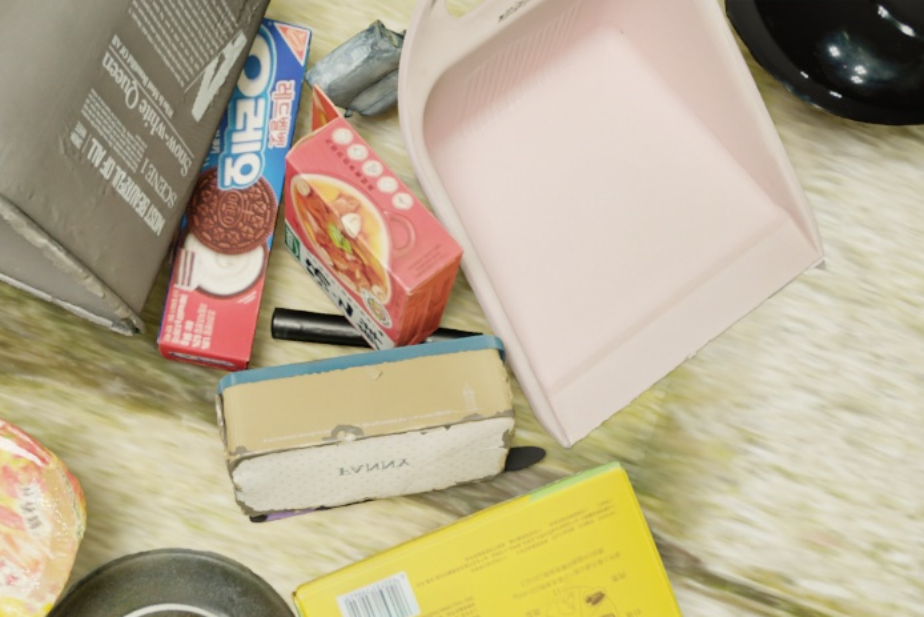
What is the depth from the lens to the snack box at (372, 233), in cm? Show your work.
Opposite edges: (307, 86), (416, 344)
Physical span across the view: about 16.0 cm
Span in the image = sqrt((416 - 307)^2 + (344 - 86)^2) = 280 px
Focal length: about 1220 px
Depth = focal length * physical span / span in the image = 1220 * 16.0 / 280 = 69.7 cm
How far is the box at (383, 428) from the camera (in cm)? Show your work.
Opposite edges: (224, 449), (512, 406)
Physical span across the view: about 17.1 cm
Span in the image = sqrt((512 - 224)^2 + (449 - 406)^2) = 291 px
Depth = focal length * physical span / span in the image = 1220 * 17.1 / 291 = 71.7 cm
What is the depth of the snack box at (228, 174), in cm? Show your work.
Opposite edges: (268, 20), (201, 364)
Physical span across the view: about 21.0 cm
Span in the image = sqrt((268 - 201)^2 + (364 - 20)^2) = 350 px
Depth = focal length * physical span / span in the image = 1220 * 21.0 / 350 = 73.2 cm
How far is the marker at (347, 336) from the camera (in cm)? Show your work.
Opposite edges: (274, 309), (480, 335)
Physical span across the view: about 12.9 cm
Span in the image = sqrt((480 - 274)^2 + (335 - 309)^2) = 208 px
Depth = focal length * physical span / span in the image = 1220 * 12.9 / 208 = 75.7 cm
